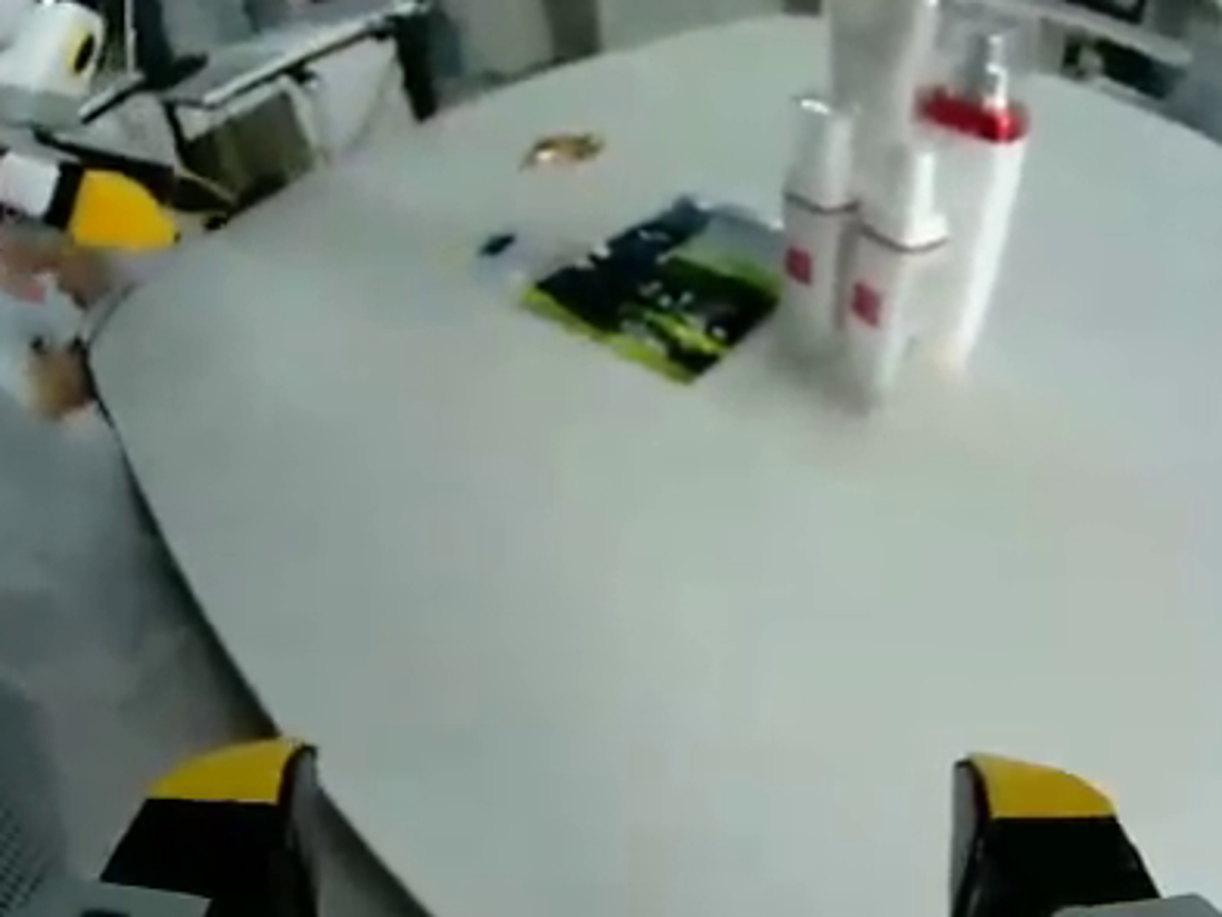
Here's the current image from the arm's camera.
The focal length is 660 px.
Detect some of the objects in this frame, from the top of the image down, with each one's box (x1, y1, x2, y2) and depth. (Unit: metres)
- white red bottle: [917, 31, 1029, 367], 0.193 m
- white red bottle: [780, 96, 855, 354], 0.228 m
- white red bottle: [846, 143, 948, 404], 0.215 m

